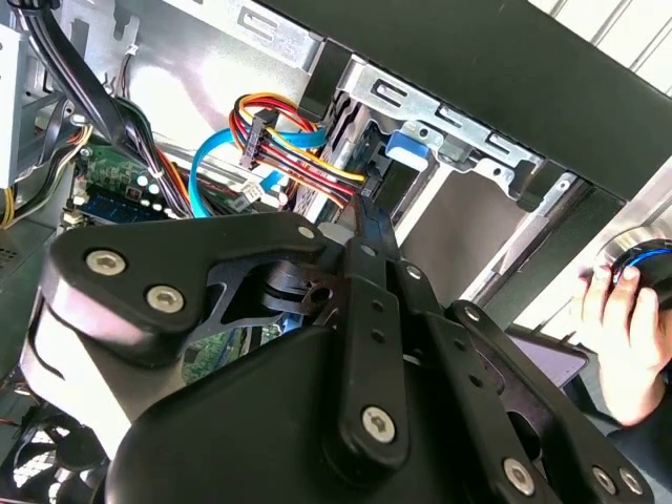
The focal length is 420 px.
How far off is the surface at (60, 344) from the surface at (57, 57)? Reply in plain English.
15.0 centimeters or so.
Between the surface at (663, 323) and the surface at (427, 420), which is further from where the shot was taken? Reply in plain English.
The farther one is the surface at (663, 323).
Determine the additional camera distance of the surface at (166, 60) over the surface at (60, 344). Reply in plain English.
The gap is 21.5 centimeters.
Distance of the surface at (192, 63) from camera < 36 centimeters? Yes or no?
yes
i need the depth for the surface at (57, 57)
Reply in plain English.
16.6 centimeters or so.
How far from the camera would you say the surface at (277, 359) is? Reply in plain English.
It's roughly 7.6 centimeters from the lens.
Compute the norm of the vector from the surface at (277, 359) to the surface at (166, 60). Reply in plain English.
approx 27.7 centimeters
